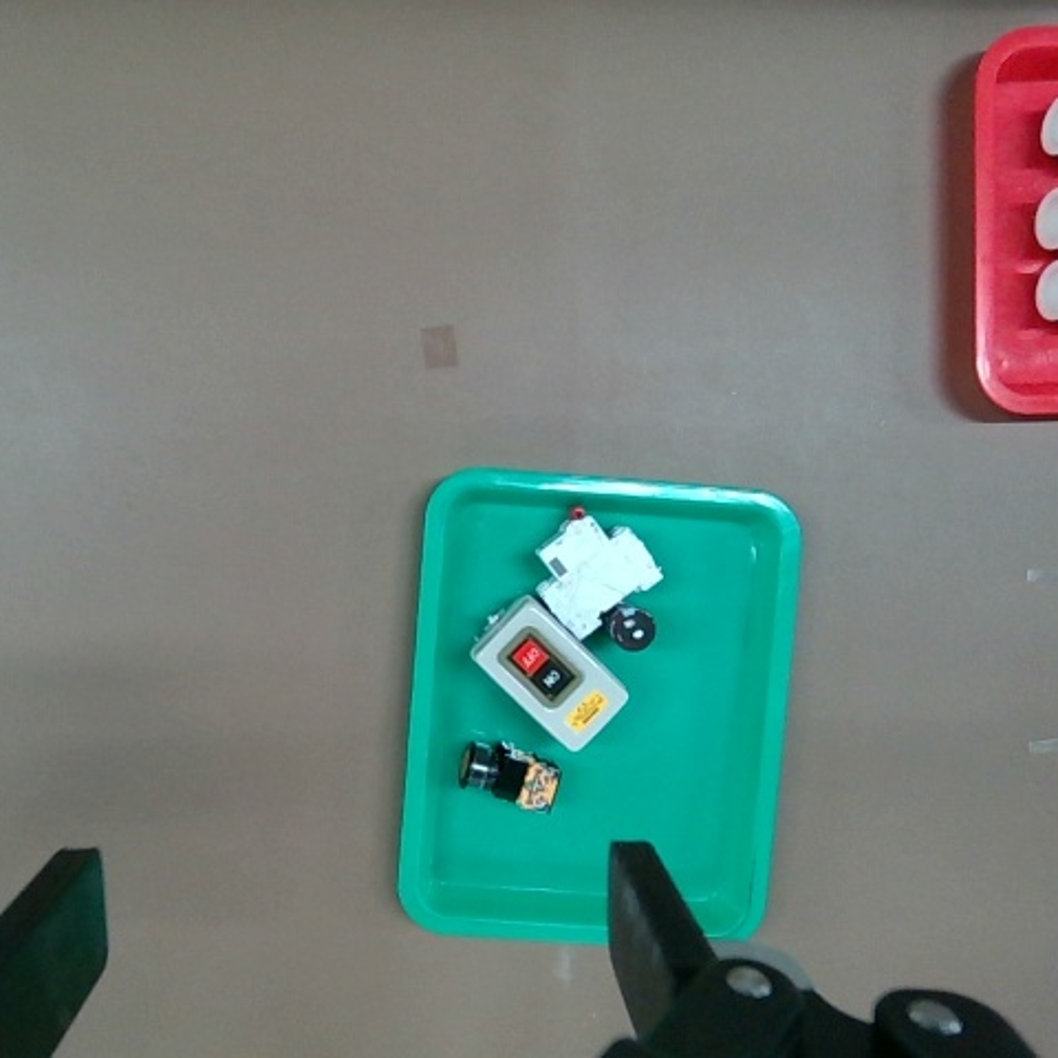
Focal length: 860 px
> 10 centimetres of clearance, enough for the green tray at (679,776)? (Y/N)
N
